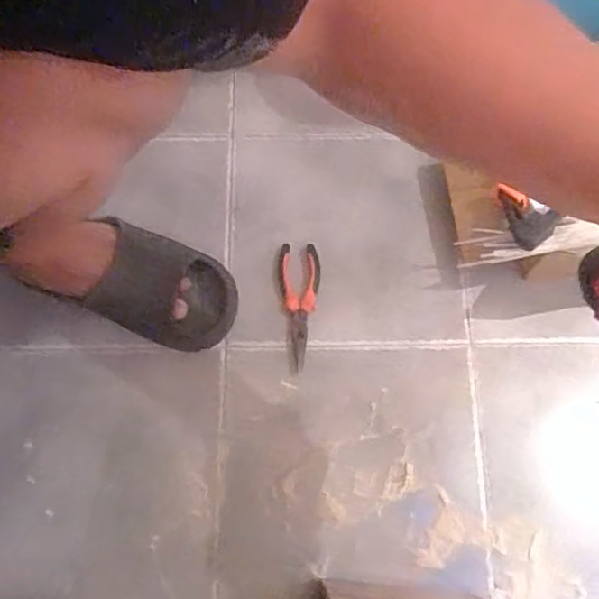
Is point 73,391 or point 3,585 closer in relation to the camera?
point 3,585

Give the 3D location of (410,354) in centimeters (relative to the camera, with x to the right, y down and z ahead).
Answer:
(13.7, 6.7, 74.2)

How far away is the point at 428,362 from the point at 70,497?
443 millimetres

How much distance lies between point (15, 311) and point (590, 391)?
70.5 centimetres

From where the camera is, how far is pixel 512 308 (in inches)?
29.62

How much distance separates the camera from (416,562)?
658 millimetres

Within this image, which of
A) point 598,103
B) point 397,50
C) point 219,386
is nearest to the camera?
point 598,103

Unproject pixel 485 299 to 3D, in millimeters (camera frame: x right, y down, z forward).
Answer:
(233, 1, 756)

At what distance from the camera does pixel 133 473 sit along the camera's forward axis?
702mm

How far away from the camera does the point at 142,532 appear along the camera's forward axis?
2.217ft

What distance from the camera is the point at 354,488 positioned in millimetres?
688

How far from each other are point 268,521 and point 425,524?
17.6 centimetres

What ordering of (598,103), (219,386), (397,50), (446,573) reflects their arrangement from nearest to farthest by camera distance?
(598,103)
(397,50)
(446,573)
(219,386)

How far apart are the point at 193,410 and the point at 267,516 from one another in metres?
0.150

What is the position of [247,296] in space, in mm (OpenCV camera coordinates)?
(-64, -3, 765)

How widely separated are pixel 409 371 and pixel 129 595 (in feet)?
1.315

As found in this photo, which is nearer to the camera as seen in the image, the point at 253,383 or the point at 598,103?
the point at 598,103

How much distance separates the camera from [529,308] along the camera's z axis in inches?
29.56

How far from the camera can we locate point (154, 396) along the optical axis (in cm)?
72.9

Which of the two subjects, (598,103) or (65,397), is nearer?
(598,103)

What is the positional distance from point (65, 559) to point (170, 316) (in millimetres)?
292

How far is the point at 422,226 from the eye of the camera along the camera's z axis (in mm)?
788

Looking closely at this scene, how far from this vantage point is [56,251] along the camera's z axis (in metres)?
0.679
